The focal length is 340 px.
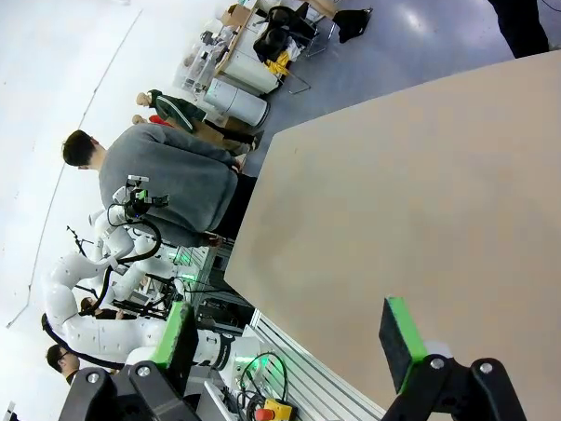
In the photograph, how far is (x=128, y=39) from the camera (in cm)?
351.0

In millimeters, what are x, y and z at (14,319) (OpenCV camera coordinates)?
(-3290, 1324, 3070)

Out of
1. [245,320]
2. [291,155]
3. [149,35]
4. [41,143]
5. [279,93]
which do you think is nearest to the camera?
[291,155]

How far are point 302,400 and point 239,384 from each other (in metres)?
0.29

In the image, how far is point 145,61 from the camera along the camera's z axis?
3655mm

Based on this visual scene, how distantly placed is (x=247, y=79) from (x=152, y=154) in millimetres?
2839

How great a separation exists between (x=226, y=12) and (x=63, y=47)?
6.877 ft

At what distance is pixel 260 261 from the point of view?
1.01 metres

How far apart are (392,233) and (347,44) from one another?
303.3cm

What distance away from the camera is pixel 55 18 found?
3.01 meters

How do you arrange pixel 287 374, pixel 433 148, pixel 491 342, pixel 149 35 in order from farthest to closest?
pixel 149 35 → pixel 287 374 → pixel 433 148 → pixel 491 342

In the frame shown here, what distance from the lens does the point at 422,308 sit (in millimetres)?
461

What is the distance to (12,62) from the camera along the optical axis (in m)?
2.85

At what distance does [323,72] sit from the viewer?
3.34 meters

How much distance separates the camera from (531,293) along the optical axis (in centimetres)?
31.8

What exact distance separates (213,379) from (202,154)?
1.02 meters

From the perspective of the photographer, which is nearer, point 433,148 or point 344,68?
point 433,148

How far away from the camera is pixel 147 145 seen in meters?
1.39

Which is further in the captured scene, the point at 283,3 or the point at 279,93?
the point at 279,93

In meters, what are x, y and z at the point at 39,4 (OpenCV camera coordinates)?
(-3.032, -2.640, 2.869)

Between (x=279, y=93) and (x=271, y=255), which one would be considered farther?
(x=279, y=93)

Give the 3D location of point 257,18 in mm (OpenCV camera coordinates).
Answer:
(-276, -2353, 3656)

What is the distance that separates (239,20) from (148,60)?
1216mm
